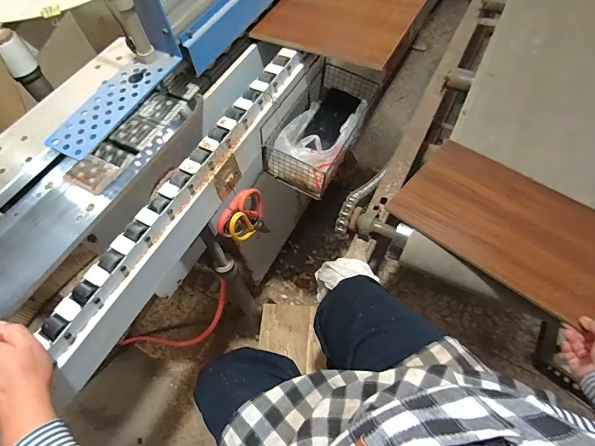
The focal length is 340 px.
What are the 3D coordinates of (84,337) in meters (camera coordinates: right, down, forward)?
(-0.276, 0.149, 0.428)

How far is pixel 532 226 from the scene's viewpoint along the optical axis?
65.6 cm

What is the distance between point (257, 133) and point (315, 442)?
499 millimetres

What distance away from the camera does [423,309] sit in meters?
1.305

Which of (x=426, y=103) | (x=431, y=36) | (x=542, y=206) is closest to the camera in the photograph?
(x=542, y=206)

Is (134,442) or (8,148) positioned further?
(134,442)

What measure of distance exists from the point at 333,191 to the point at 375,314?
1019 millimetres

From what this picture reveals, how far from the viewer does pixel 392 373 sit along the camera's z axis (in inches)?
20.31

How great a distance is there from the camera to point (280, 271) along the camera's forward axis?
1.399 metres

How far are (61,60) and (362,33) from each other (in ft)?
6.289

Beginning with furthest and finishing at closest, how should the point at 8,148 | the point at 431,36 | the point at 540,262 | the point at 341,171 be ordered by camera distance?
the point at 431,36
the point at 341,171
the point at 540,262
the point at 8,148

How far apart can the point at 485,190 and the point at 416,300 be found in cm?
72.3

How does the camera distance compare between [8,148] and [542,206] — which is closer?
[8,148]

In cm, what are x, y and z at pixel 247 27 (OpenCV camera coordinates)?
(-9.5, -36.8, 65.0)

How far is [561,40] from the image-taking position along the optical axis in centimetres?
102.1

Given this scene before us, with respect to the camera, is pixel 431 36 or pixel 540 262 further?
pixel 431 36

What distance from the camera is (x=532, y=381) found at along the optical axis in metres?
1.206

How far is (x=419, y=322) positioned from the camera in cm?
58.2

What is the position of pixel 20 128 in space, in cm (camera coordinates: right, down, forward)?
(-45.5, -15.4, 55.1)

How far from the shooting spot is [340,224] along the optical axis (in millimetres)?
733

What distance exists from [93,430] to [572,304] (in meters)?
1.427

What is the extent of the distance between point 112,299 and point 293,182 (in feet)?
1.255

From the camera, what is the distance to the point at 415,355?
542mm
